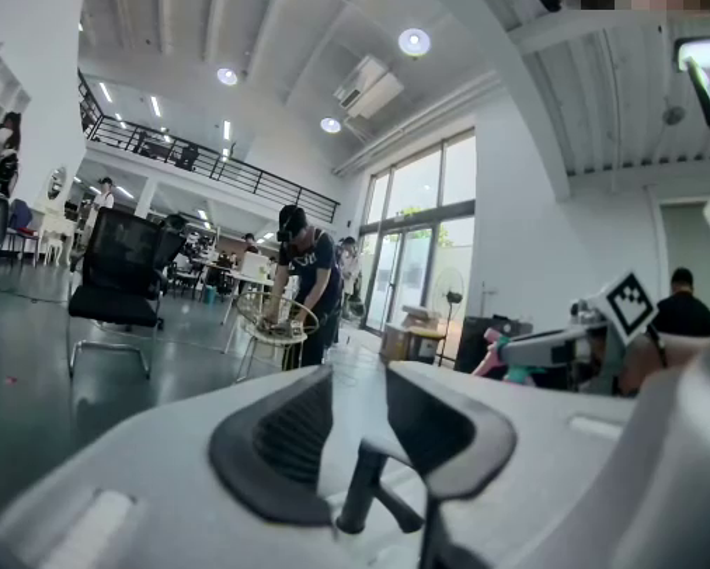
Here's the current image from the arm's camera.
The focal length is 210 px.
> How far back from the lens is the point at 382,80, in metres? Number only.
3.058
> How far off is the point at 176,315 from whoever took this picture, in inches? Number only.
87.1
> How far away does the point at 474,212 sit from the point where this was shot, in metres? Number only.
3.072
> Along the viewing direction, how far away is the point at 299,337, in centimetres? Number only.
130.1
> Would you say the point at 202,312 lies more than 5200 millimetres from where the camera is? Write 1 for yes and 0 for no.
0
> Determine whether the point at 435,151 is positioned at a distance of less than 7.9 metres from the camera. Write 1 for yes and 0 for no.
1
